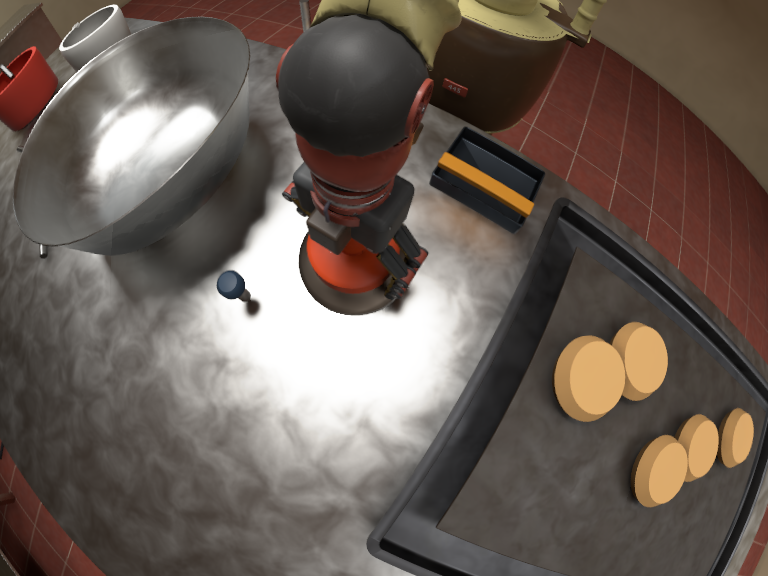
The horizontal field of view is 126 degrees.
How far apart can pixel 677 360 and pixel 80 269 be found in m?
0.997

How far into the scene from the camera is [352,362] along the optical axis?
0.428 meters

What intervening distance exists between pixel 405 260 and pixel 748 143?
12.884 ft

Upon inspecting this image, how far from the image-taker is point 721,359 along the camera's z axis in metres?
0.449

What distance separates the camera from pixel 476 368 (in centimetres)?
39.8

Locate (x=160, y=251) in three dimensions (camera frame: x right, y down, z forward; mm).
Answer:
(-340, -56, 453)

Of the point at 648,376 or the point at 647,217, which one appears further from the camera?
the point at 647,217

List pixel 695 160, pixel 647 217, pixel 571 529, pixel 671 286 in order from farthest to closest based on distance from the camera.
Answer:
pixel 695 160, pixel 647 217, pixel 671 286, pixel 571 529

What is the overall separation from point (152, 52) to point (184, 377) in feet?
1.903

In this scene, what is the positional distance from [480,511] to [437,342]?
0.732 feet

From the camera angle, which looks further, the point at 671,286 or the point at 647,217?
the point at 647,217

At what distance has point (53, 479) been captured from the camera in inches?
13.15

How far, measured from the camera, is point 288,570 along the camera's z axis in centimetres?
34.4

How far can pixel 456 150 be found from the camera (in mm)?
520

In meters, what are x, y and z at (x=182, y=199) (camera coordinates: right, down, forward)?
(-0.246, -0.108, 0.366)

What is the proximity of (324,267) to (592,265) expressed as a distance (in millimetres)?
371

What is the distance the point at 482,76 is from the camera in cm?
64.2

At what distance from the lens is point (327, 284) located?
0.406 m

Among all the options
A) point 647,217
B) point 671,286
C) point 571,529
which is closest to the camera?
point 571,529

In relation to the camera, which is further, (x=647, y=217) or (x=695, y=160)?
(x=695, y=160)

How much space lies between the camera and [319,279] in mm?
434

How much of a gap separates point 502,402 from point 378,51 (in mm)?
416

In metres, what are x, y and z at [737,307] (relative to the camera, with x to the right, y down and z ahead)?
(2.447, 0.135, 1.517)
